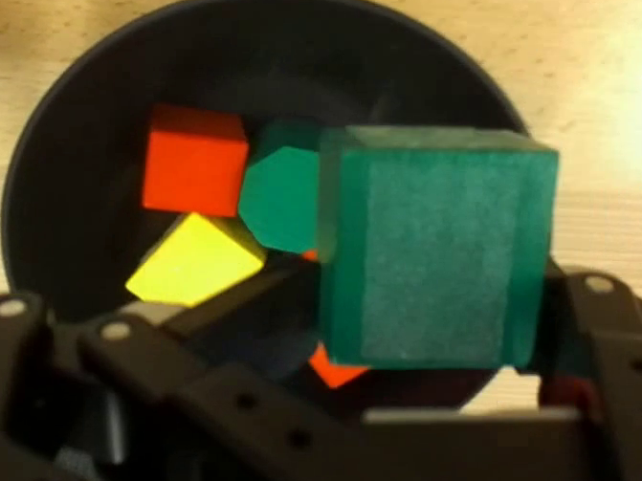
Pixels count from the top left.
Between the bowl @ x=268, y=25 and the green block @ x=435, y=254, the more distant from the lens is the bowl.
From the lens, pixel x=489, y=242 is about 13.1 cm away.
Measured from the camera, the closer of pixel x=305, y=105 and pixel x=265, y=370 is pixel x=265, y=370.
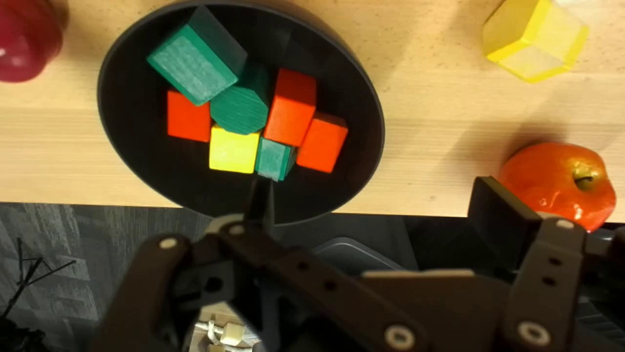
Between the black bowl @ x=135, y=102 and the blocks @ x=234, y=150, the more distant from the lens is the blocks.
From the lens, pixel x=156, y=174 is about 25.8 cm away.
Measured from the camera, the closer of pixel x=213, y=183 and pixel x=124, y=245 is pixel x=213, y=183.
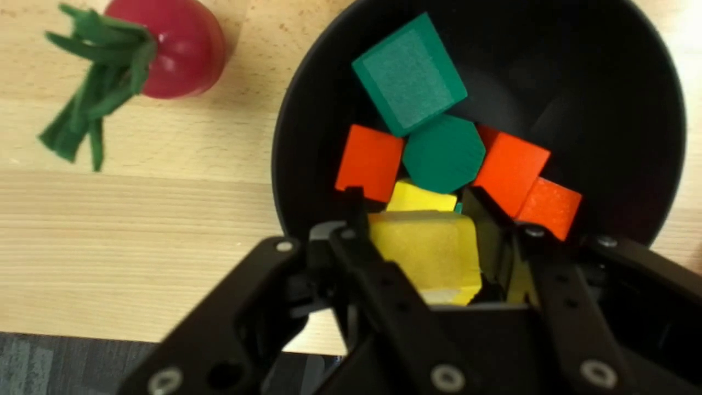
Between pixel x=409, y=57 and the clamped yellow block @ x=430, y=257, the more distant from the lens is pixel x=409, y=57.
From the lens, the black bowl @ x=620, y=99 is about 18.0 cm away.
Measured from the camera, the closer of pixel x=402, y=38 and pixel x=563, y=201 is pixel x=402, y=38.
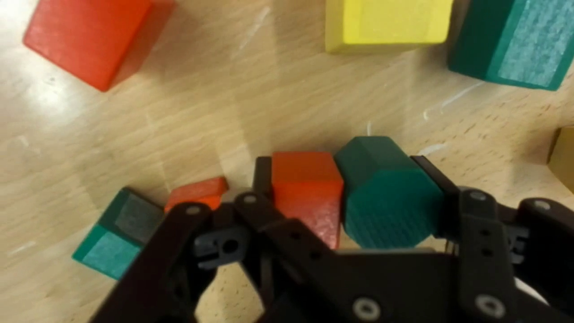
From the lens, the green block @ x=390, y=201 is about 12.8 cm away.
